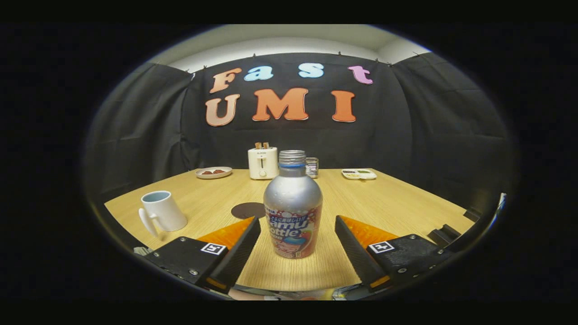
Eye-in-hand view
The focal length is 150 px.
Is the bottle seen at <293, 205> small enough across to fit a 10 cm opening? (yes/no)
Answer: Yes
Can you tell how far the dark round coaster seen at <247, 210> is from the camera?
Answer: Somewhere near 37.0 cm.
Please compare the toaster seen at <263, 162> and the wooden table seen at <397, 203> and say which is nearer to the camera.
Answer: Going with the wooden table.
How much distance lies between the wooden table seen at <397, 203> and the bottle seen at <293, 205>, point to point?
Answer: Best guess: 38.4 cm.
